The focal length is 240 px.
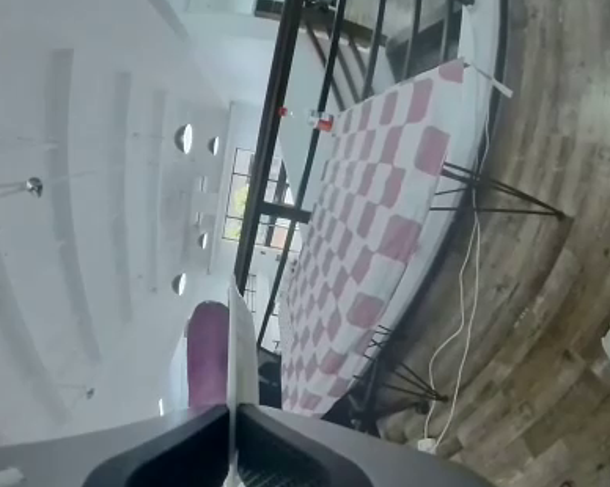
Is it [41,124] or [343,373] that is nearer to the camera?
[343,373]

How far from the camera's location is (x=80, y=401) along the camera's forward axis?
224.1 centimetres

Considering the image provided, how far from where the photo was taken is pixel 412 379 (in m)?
1.074

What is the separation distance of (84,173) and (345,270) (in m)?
4.180

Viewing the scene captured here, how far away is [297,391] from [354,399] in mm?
863

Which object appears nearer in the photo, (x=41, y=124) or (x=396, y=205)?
(x=396, y=205)

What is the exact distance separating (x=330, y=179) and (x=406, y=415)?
125.6 cm

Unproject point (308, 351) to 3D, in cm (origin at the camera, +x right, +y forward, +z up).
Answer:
(2.6, 76.6, -36.2)

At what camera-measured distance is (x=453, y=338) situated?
1.087 metres

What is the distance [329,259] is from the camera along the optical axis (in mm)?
816

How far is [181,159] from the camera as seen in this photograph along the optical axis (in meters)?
5.420

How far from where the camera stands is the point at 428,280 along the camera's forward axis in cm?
133.2

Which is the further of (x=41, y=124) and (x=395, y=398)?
(x=41, y=124)

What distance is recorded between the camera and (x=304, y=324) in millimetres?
890

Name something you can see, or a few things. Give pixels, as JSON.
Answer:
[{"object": "eggplant", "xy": [202, 358]}, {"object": "plate", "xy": [231, 344]}]

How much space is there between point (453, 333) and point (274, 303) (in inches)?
38.52

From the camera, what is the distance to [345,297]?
63.7cm

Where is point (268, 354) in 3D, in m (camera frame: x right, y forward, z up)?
(-0.190, 1.241, -0.625)
